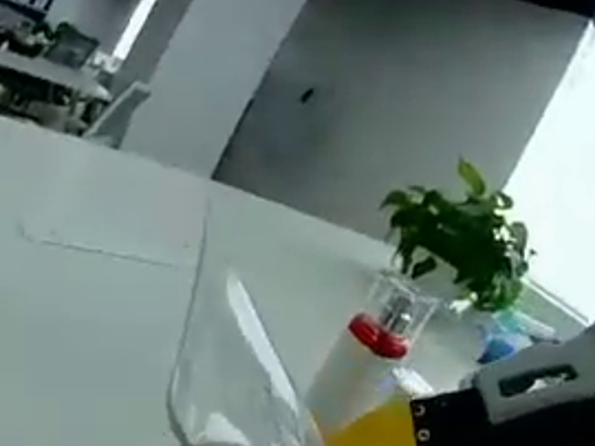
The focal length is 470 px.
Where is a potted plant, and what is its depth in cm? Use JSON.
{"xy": [466, 235], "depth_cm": 99.4}
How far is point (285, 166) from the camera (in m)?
3.570
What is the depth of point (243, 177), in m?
3.840
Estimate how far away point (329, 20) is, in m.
3.511
